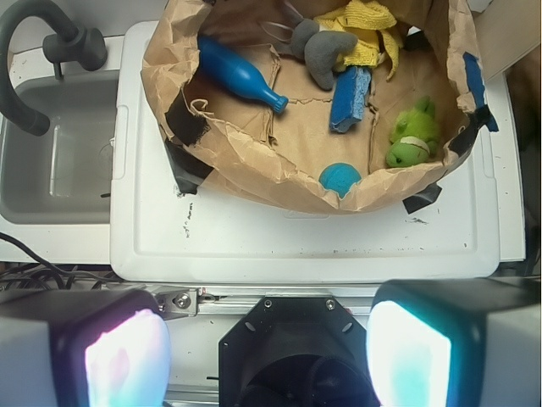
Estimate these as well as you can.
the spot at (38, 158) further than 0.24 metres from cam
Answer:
Yes
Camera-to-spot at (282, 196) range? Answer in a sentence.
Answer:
The camera is separated from the spot at (282, 196) by 0.176 metres.
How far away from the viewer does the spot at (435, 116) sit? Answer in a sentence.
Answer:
The scene depth at the spot at (435, 116) is 0.262 metres.
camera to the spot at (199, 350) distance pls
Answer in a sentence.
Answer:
From the lens, the spot at (199, 350) is about 0.287 metres away.
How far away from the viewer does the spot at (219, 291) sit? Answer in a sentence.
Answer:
The range from the camera to the spot at (219, 291) is 0.281 metres.
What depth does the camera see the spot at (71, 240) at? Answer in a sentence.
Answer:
The estimated depth of the spot at (71, 240) from the camera is 0.304 metres.
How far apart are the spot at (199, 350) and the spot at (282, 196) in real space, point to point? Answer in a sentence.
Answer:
The 3D distance between the spot at (199, 350) and the spot at (282, 196) comes to 0.206 metres.
